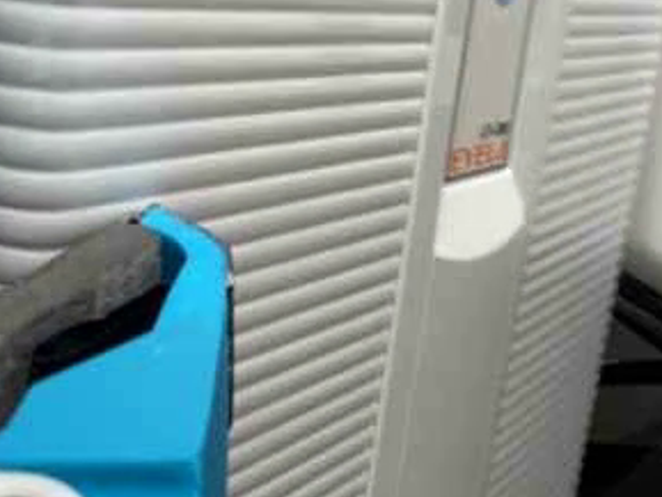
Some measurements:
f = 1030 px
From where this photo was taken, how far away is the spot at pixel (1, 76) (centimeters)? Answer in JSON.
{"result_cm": 14.9}
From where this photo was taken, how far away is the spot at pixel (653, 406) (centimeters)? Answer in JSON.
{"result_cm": 69.0}
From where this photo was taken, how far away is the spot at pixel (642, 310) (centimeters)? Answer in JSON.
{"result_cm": 49.4}
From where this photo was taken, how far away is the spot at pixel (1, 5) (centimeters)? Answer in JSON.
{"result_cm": 14.6}
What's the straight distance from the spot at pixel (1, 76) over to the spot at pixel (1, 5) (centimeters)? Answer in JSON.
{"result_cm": 1.0}
